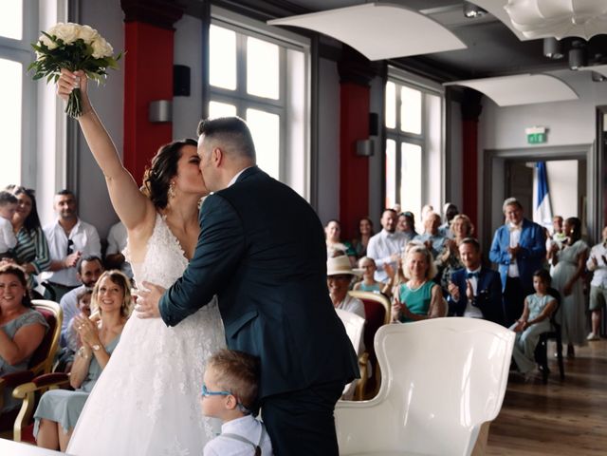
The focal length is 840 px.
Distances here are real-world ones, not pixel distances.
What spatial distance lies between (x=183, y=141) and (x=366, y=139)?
7941 mm

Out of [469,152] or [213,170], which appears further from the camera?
[469,152]

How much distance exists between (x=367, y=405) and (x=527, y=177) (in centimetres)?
1277

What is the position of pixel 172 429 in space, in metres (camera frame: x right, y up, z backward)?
(-0.40, -0.61, -2.53)

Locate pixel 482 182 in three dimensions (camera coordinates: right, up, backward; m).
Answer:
(2.90, 0.73, -13.62)

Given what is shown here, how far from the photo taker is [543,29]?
15.4ft

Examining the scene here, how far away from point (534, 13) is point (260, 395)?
3084 millimetres

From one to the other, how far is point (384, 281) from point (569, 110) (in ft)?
18.4

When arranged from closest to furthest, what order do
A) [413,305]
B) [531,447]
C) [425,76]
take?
[531,447], [413,305], [425,76]

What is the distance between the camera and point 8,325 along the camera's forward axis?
4309 mm

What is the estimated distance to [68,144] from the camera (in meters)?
6.72

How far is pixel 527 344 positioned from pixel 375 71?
443cm

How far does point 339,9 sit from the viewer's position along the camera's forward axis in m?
6.55

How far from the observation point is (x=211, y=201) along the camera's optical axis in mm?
2186

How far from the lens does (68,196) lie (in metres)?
6.47

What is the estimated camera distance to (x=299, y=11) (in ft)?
30.3

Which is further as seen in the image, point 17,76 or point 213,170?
point 17,76

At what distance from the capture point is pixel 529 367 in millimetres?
7496

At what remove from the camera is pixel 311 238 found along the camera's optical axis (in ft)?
7.30

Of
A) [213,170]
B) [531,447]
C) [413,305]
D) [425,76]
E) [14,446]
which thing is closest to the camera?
[14,446]

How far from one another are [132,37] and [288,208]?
17.6ft

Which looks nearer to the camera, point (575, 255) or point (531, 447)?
point (531, 447)

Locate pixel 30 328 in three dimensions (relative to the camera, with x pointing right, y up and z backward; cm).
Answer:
(-140, -51, -431)
